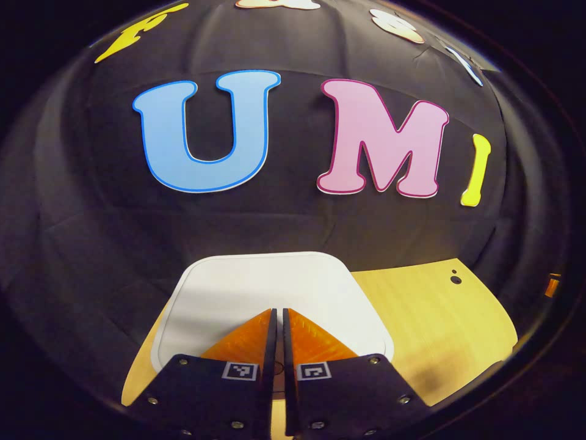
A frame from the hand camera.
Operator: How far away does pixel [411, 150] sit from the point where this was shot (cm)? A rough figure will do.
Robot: 38 cm, roughly.
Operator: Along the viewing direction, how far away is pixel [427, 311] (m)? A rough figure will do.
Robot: It's 0.42 m away.
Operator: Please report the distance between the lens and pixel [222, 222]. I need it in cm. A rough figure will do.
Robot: About 47 cm.
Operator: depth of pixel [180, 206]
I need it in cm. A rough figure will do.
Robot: 43 cm or so.
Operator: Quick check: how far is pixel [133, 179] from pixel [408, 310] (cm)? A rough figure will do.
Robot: I'd say 86 cm.
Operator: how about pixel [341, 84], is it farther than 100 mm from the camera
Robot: yes
